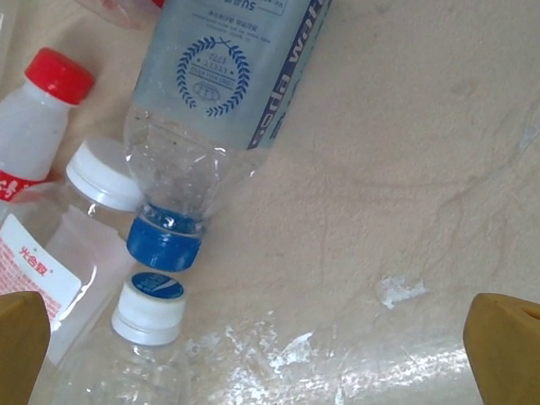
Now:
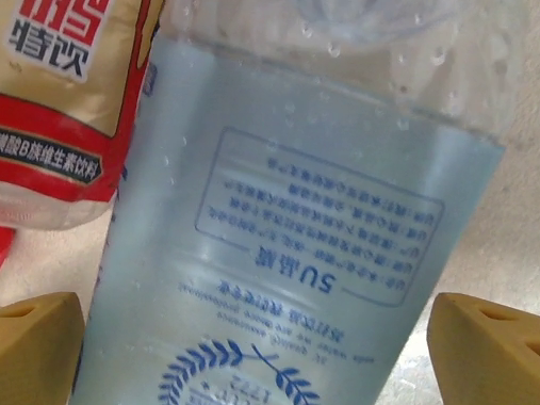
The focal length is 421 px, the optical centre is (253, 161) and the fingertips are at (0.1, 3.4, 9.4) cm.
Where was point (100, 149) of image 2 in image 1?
out of view
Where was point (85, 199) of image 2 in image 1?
out of view
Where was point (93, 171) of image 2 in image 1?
out of view
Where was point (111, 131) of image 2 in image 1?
out of view
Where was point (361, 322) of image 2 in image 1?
[264, 21]
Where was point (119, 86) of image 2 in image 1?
out of view
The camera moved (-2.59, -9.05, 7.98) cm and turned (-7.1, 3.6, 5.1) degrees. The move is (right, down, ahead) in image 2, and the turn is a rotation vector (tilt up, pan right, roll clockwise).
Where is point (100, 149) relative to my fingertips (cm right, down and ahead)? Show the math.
Match in image 1: out of view, so can't triangulate
Depth ~ 7.7 cm
Right of the camera = (x - centre x) * depth / focal length = (100 - 253) * 7.7 / 421 = -2.8 cm
Down from the camera = (y - centre y) * depth / focal length = (149 - 161) * 7.7 / 421 = -0.2 cm
Offset = (right, down, depth) - fingertips = (-2.8, -0.2, 7.7) - (0.1, 3.4, 9.4) = (-2.9, -3.6, -1.7) cm
Is that point where the fingertips would close? no
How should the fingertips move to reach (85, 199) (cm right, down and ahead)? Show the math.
Match in image 1: out of view, so can't triangulate
Depth ~ 8.1 cm
Right of the camera = (x - centre x) * depth / focal length = (85 - 253) * 8.1 / 421 = -3.2 cm
Down from the camera = (y - centre y) * depth / focal length = (199 - 161) * 8.1 / 421 = 0.7 cm
Offset = (right, down, depth) - fingertips = (-3.2, 0.7, 8.1) - (0.1, 3.4, 9.4) = (-3.3, -2.7, -1.3) cm
Is that point where the fingertips would close? no
